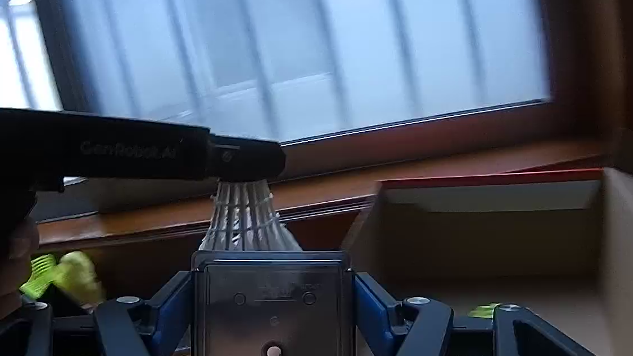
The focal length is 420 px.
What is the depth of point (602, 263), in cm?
30.9
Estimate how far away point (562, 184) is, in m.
0.330
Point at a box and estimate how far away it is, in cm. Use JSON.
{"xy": [496, 228], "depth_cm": 37.6}
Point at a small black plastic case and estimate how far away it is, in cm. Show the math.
Pixel: (274, 318)
Edge pixels: (191, 322), (352, 317)
Apparent size = √((352 − 191)² + (322 − 317)²) = 161 px
True size ≈ 4.5 cm
Distance from the camera = focal length × true size ÷ apparent size = 420 × 4.5 ÷ 161 = 11.7 cm
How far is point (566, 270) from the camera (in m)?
0.356
